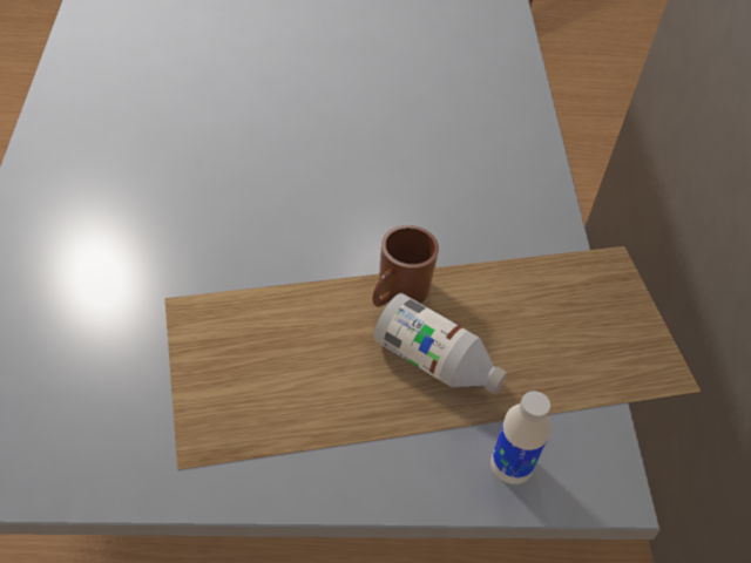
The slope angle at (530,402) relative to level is 1 degree.
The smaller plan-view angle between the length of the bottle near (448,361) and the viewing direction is 60 degrees.
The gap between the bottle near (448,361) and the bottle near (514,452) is 53 millimetres.
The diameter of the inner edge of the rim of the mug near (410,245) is 63 millimetres.
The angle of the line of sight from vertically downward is 41 degrees.
